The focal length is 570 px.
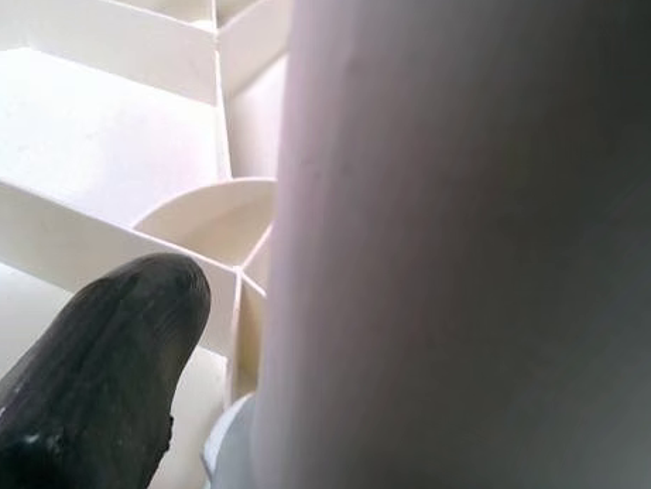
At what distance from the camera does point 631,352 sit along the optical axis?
57 mm

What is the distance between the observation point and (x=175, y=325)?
81 mm

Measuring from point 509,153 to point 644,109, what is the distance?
1.0cm

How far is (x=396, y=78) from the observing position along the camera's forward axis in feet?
0.204

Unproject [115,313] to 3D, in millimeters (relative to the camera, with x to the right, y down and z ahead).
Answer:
(-27, 9, 73)

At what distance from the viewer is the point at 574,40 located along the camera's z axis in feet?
0.141

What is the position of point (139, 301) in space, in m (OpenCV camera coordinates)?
(-0.025, 0.008, 0.077)

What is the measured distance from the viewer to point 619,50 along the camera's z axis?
0.137 ft

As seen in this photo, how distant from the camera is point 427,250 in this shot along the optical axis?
56 mm

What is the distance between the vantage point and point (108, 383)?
0.212 feet

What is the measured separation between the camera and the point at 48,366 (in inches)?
2.43

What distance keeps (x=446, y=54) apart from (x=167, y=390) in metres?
0.054

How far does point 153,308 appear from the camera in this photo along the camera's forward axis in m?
0.078

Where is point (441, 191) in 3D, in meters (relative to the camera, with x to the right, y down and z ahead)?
(0.011, -0.005, 0.054)

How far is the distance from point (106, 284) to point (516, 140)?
0.193ft

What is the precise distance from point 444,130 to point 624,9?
0.018m
